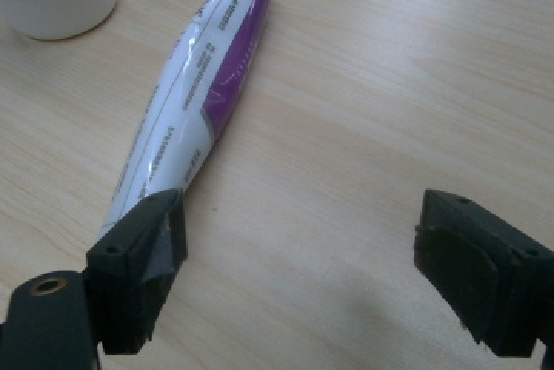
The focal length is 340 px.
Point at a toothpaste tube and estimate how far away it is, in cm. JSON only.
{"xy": [194, 96], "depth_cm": 14.5}
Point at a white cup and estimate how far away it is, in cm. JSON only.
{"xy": [50, 19], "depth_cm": 19.6}
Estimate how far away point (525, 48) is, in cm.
19.2
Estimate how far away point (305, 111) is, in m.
0.174
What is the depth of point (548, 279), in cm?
6.2
